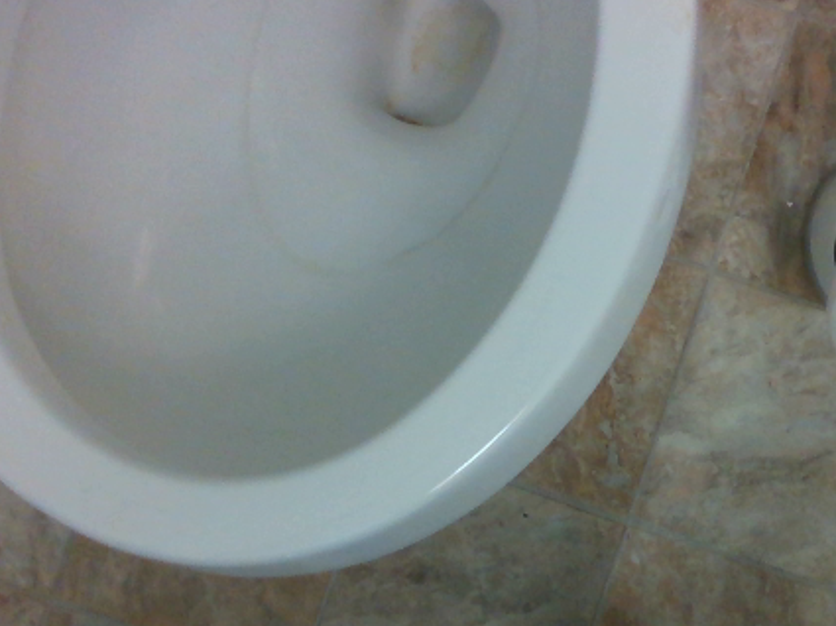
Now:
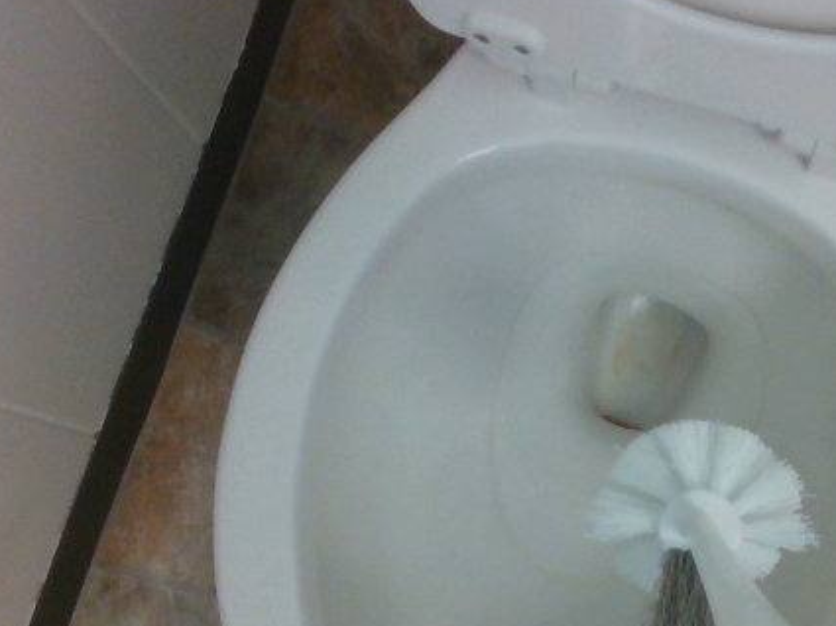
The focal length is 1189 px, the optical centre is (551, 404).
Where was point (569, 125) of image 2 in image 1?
out of view
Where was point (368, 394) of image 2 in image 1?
[58, 36]
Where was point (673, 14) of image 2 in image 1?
out of view
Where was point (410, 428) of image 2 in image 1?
[127, 87]
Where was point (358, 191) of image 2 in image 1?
out of view
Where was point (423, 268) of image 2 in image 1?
out of view
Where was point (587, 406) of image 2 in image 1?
[369, 97]
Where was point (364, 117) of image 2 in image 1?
out of view
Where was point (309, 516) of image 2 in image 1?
out of view
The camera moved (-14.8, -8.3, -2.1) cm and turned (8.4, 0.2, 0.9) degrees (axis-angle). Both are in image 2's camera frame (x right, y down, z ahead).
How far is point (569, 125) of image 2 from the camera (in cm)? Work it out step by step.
In image 1: out of view, so can't triangulate
Depth ~ 56.5 cm
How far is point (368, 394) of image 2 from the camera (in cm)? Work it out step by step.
In image 1: (58, 36)
Lens distortion: small
Corrected for the turn = (58, 36) rotated by (-8.4, -0.2, -0.9) degrees = (65, 227)
Parallax in x = 65 - 368 = -303 px
Pixels from centre = 65 - 551 = -486 px
Depth = (focal length * move right - pixels from centre * move ahead) / parallax = (1189 * (-14.8) - (-486) * (-2.1)) / (-303) = (-17597.2 - 1020.6) / (-303) = -18617.8 / (-303) = 61.4 cm
